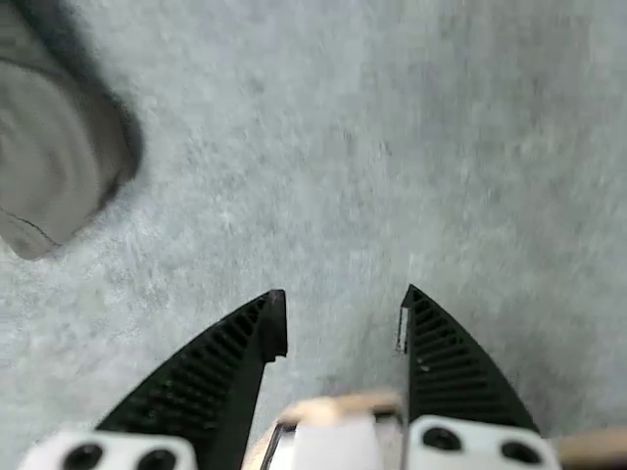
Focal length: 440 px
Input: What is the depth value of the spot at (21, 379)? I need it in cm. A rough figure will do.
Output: 28 centimeters
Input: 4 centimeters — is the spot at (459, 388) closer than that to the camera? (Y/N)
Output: N
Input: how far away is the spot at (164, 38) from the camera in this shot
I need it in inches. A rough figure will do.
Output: 9 inches
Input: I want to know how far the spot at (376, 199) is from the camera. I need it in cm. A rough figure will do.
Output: 24 centimeters
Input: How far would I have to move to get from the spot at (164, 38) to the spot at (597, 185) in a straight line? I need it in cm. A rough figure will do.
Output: 24 centimeters
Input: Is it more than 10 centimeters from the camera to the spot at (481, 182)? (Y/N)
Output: Y
